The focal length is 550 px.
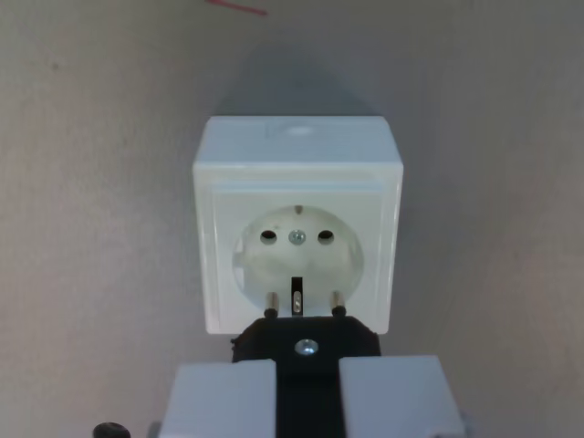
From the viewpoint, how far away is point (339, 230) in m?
0.177

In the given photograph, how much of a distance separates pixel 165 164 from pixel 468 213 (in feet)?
0.387

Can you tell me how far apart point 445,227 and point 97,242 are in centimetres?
13.9

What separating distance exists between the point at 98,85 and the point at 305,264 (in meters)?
0.095

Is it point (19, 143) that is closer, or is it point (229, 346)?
point (19, 143)

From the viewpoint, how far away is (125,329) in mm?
242

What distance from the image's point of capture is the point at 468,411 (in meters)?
0.264

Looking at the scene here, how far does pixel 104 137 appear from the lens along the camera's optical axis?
0.666ft

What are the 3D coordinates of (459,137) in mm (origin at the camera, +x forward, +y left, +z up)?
(203, -61, 34)

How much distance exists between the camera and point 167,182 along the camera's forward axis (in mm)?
211

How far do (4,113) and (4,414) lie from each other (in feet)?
0.485

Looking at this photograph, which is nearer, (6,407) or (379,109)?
(379,109)

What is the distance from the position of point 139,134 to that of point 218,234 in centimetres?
6.2

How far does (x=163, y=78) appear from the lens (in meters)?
0.193

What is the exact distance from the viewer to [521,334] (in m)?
0.244

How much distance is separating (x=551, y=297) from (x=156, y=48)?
0.185 metres

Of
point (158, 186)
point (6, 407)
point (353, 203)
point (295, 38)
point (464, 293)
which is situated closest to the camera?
point (353, 203)

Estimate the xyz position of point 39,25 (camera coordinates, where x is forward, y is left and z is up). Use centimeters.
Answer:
(18.6, 8.4, 6.8)

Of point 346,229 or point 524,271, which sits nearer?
point 346,229

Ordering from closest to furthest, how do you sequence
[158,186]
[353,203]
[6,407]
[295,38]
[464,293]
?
[353,203] < [295,38] < [158,186] < [464,293] < [6,407]

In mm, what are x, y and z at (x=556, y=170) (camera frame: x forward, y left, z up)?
(210, -99, 23)

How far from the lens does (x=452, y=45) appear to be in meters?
0.189

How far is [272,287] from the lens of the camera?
0.184 meters
